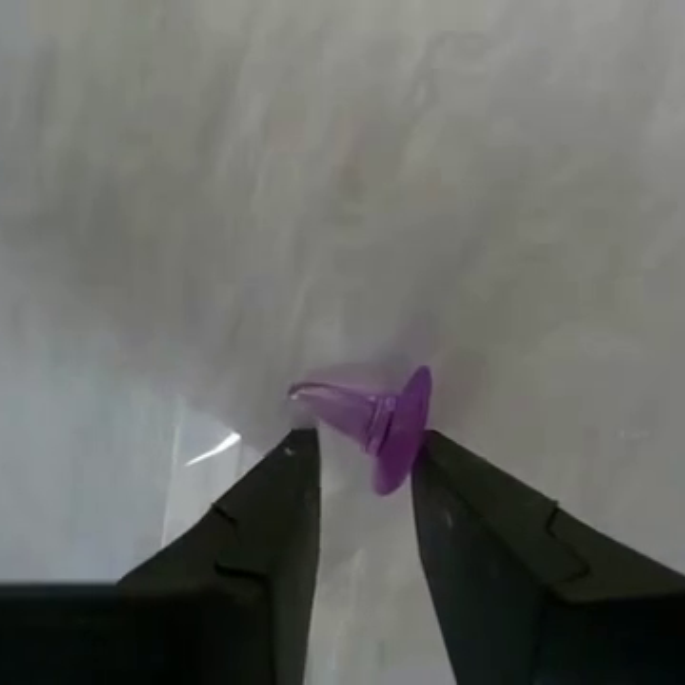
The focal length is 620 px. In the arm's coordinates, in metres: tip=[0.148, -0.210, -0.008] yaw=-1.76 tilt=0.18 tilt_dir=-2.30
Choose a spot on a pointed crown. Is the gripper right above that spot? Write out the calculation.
Pointed crown: pixel (333, 398)
Where the gripper would land: (366, 455)
Gap right in the picture ≈ -0.006 m
Gap up in the picture ≈ 0.012 m
Picture right, in the arm's axes = (cos(yaw), sin(yaw)) = (cos(-1.76), sin(-1.76)) = (-0.188, -0.982)
Picture up, in the arm's axes = (-sin(yaw), cos(yaw)) = (0.982, -0.188)
Move = gap right × picture right + gap up × picture up = -0.006 × (-0.188, -0.982) + 0.012 × (0.982, -0.188) = (0.013, 0.004) m
Target = tip + move = (0.148, -0.210) + (0.013, 0.004) = (0.161, -0.206) m
Distance to move = √(0.013² + 0.004²) = 0.014 m
Lined up (within 0.02 m)? 0.014 < 0.02, so yes
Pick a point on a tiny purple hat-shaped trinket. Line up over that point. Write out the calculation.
Tiny purple hat-shaped trinket: pixel (391, 413)
Where the gripper would land: (366, 455)
Gap right in the picture ≈ 0.005 m
Gap up in the picture ≈ 0.008 m
Picture right, in the arm's axes = (cos(yaw), sin(yaw)) = (cos(-1.76), sin(-1.76)) = (-0.188, -0.982)
Picture up, in the arm's axes = (-sin(yaw), cos(yaw)) = (0.982, -0.188)
Move = gap right × picture right + gap up × picture up = 0.005 × (-0.188, -0.982) + 0.008 × (0.982, -0.188) = (0.007, -0.006) m
Target = tip + move = (0.148, -0.210) + (0.007, -0.006) = (0.155, -0.216) m
Distance to move = √(0.007² + (-0.006)²) = 0.009 m
Lined up before the move (within 0.02 m)? 0.009 < 0.02, so yes
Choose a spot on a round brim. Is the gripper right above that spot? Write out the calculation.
Round brim: pixel (389, 472)
Where the gripper would land: (366, 455)
Gap right in the picture ≈ 0.005 m
Gap up in the picture ≈ -0.004 m
Picture right, in the arm's axes = (cos(yaw), sin(yaw)) = (cos(-1.76), sin(-1.76)) = (-0.188, -0.982)
Picture up, in the arm's axes = (-sin(yaw), cos(yaw)) = (0.982, -0.188)
Move = gap right × picture right + gap up × picture up = 0.005 × (-0.188, -0.982) + (-0.004) × (0.982, -0.188) = (-0.005, -0.004) m
Target = tip + move = (0.148, -0.210) + (-0.005, -0.004) = (0.143, -0.214) m
Distance to move = √((-0.005)² + (-0.004)²) = 0.006 m
Lined up (within 0.02 m)? 0.006 < 0.02, so yes
